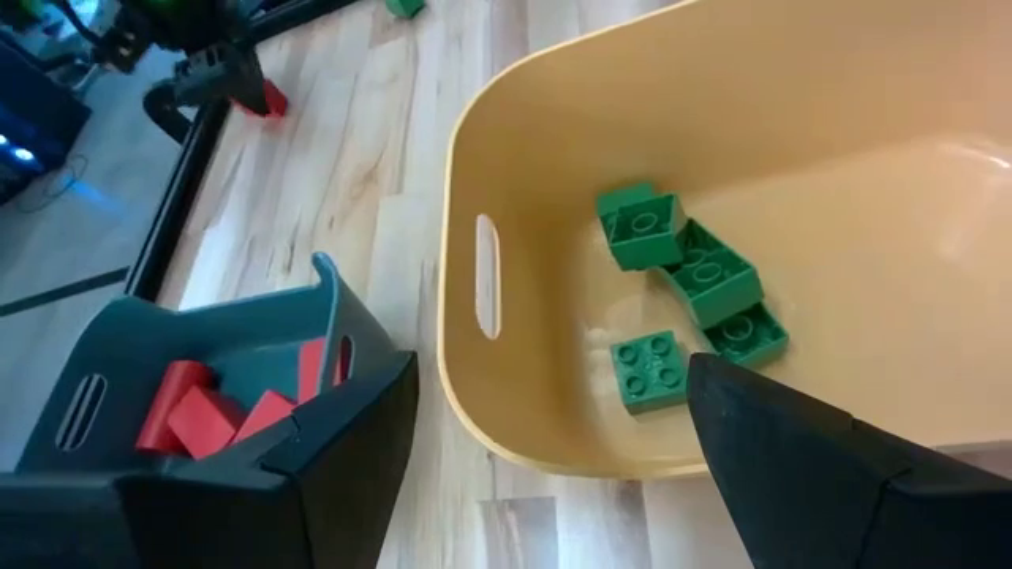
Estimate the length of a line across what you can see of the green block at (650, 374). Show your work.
Physical size ~ 3.5 cm
Endpoints: (641, 336), (659, 407)
Size in the image = sqrt((659 - 641)**2 + (407 - 336)**2) = 73 px
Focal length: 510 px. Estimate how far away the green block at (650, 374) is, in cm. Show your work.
Distance = focal length * physical size / size in the image = 510 * 3.5 / 73 = 24.5 cm
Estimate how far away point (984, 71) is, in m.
0.24
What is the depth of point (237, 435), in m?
0.30
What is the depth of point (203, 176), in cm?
52.6
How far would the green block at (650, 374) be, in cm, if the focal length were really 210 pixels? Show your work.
Distance = focal length * physical size / size in the image = 210 * 3.5 / 73 = 10.1 cm
